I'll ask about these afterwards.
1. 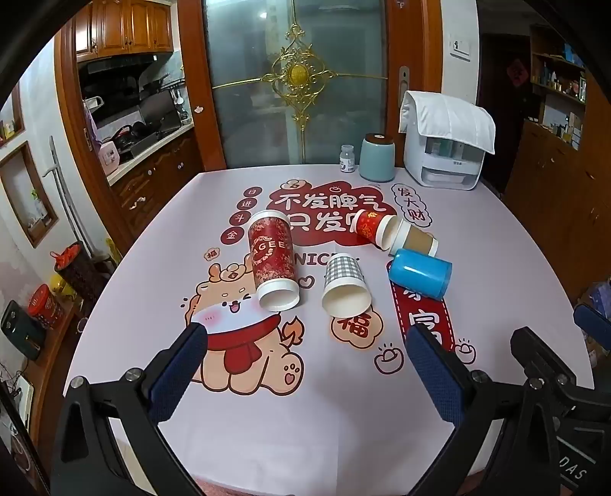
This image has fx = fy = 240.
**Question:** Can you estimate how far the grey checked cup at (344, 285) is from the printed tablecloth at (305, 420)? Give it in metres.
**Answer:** approx. 0.187m

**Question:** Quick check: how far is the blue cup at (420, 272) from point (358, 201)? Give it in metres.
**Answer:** approx. 0.306m

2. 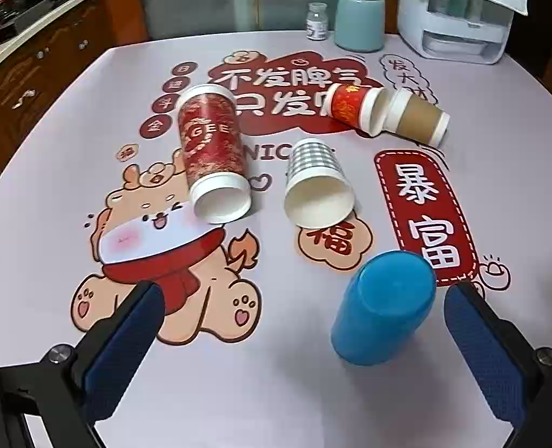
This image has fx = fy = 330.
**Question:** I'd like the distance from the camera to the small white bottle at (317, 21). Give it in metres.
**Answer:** approx. 0.637m

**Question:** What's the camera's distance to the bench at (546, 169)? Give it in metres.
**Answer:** approx. 0.400m

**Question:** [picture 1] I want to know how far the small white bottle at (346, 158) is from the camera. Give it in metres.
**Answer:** approx. 0.691m

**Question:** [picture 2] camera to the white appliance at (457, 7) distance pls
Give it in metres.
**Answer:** approx. 0.523m

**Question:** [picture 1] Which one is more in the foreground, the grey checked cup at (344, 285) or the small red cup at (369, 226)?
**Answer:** the grey checked cup

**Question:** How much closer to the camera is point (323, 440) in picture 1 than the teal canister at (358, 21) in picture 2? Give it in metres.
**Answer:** 0.351m

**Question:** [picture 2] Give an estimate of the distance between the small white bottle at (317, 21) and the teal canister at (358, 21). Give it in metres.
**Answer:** approx. 0.108m

